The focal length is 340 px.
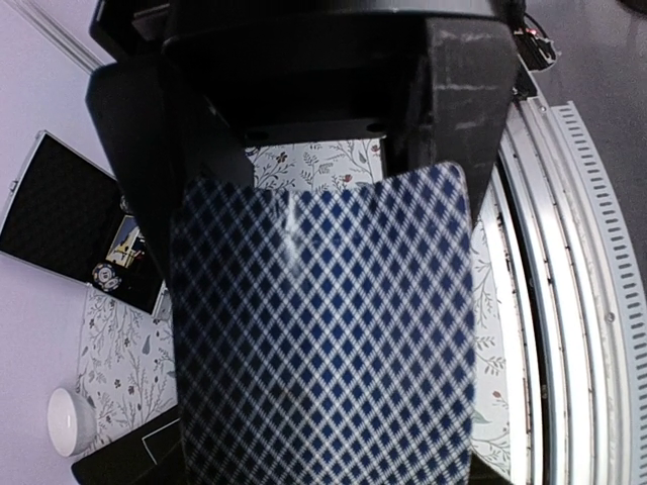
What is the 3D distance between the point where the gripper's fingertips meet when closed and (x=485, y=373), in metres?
0.278

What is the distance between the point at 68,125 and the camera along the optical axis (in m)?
0.572

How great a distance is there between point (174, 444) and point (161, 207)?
1.493ft

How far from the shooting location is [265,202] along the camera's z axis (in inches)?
2.28

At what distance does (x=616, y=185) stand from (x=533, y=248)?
145mm

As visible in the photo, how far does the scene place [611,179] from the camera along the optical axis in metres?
0.309

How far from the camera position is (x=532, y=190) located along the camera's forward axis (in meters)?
0.346

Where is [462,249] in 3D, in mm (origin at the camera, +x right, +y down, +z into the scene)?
(25, 2, 56)

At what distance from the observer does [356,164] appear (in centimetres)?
44.9

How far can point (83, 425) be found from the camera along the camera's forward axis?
1.328 ft

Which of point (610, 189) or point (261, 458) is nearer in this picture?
point (261, 458)

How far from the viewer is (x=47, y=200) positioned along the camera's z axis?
43.3 centimetres

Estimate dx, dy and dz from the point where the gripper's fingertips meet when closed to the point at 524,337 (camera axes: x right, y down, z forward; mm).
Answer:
(211, 52, 212)

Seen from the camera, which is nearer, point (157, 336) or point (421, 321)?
point (421, 321)

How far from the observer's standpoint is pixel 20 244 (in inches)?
15.56

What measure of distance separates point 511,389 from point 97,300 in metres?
0.674

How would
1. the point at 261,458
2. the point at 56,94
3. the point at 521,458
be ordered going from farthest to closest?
the point at 56,94 > the point at 521,458 > the point at 261,458

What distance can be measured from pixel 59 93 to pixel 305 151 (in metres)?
0.570

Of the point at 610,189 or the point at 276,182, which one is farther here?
the point at 276,182

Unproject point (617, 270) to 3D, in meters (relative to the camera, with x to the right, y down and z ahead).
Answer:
(0.321, 0.034, 0.277)

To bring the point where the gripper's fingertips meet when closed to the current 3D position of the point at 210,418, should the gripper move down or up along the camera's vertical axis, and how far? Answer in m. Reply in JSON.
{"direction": "up", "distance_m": 0.019}

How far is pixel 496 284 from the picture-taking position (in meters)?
0.333

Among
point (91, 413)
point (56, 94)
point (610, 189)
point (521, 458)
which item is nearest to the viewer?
point (521, 458)

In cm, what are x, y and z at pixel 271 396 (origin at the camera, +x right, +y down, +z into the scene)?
(-0.8, 2.7, 5.5)

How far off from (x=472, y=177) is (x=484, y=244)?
32.7 cm

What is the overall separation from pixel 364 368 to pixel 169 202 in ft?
0.155

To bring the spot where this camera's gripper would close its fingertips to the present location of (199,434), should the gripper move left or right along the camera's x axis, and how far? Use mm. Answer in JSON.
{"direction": "left", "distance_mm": 23}
